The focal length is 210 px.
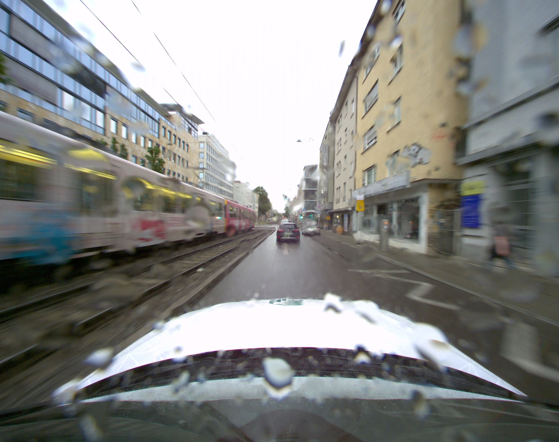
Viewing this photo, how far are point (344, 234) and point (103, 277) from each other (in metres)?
20.5

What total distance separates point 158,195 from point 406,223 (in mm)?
15011

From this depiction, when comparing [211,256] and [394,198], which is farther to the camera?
[394,198]

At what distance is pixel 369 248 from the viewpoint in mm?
11008

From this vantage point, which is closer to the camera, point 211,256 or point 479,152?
point 479,152

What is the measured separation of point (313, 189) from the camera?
61.1m

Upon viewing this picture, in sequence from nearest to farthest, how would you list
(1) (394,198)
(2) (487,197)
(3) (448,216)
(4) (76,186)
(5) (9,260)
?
(5) (9,260) < (4) (76,186) < (2) (487,197) < (3) (448,216) < (1) (394,198)

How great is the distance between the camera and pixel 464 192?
23.7ft

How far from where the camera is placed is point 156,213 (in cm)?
856

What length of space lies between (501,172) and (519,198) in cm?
92

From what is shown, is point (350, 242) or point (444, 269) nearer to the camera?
point (444, 269)

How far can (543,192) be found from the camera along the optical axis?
5.10 metres

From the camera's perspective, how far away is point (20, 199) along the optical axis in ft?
13.5

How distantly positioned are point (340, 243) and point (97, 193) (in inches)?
533

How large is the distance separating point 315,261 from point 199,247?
7745 mm

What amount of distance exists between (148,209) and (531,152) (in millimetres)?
11789

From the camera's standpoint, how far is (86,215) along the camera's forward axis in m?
5.53

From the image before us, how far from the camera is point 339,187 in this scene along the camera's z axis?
26.8 metres

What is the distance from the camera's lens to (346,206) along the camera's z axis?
72.9 feet

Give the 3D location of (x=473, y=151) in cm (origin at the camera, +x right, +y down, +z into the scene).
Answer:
(636, -224, 699)

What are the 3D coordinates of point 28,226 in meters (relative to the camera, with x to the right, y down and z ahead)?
(-5.20, 0.13, 4.27)

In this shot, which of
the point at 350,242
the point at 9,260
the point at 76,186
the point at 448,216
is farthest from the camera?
the point at 350,242

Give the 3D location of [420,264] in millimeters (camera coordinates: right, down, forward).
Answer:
(4578, 1480, 6999)
